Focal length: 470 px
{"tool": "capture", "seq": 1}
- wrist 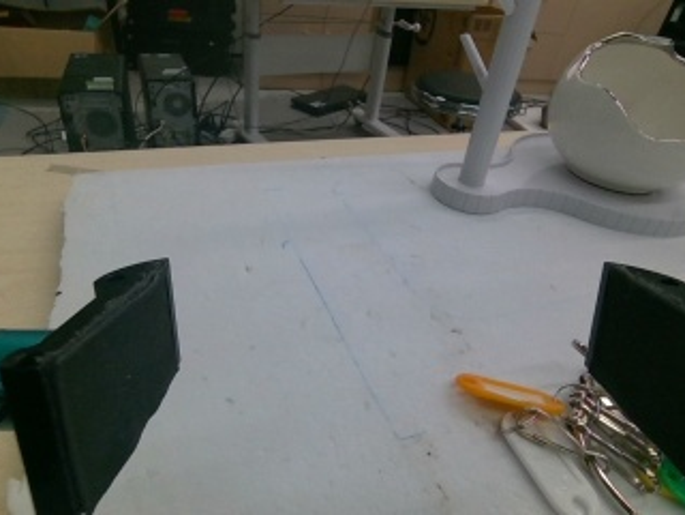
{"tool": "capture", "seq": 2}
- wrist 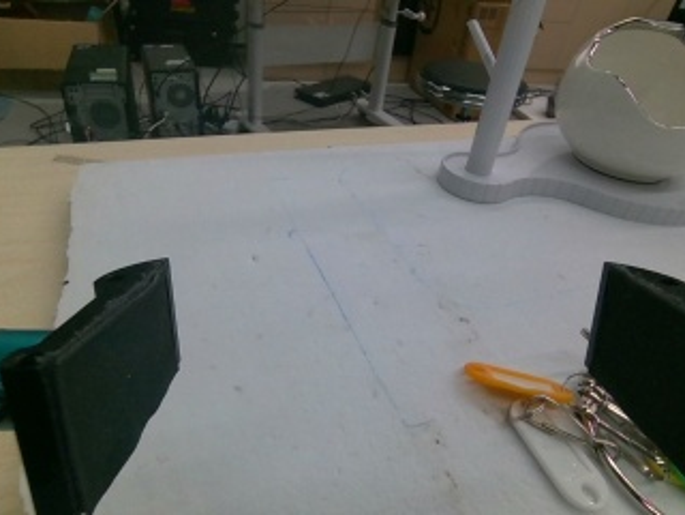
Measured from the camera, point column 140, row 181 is 32.5 centimetres away.
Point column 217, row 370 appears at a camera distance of 20.6 centimetres.
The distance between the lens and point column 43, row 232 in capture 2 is 29.8 centimetres.
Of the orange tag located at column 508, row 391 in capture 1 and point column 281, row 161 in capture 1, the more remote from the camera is point column 281, row 161 in capture 1.
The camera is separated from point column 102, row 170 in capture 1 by 37.8 centimetres.
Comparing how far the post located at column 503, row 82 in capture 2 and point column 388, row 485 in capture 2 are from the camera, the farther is the post located at column 503, row 82 in capture 2.
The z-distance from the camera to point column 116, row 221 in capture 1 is 29.4 centimetres.
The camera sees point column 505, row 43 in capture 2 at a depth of 30.7 centimetres.
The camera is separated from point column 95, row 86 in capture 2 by 125.1 centimetres.
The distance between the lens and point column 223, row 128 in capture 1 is 191.5 centimetres.
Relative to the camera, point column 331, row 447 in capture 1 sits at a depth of 18.8 centimetres.
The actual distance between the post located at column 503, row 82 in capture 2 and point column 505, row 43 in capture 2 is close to 2.4 centimetres.
